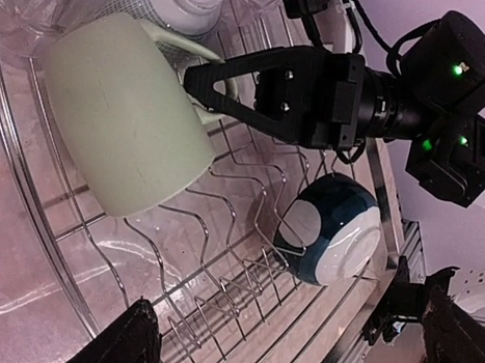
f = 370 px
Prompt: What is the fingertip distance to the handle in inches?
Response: 7.4 inches

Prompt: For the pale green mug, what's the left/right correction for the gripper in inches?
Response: 3.2 inches left

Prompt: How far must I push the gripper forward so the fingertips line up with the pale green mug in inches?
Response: 3.9 inches

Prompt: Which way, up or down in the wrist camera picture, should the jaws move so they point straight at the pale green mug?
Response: up

